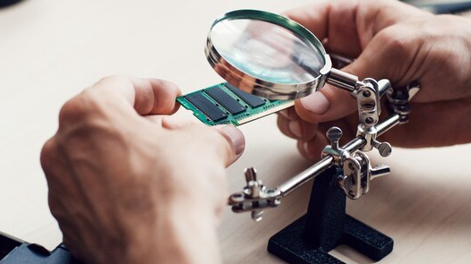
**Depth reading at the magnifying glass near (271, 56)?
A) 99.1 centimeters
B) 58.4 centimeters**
B)

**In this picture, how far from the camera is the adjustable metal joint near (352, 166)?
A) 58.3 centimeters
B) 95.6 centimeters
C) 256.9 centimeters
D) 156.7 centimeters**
A)

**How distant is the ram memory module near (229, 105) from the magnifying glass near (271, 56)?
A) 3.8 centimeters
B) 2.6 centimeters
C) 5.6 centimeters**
A)

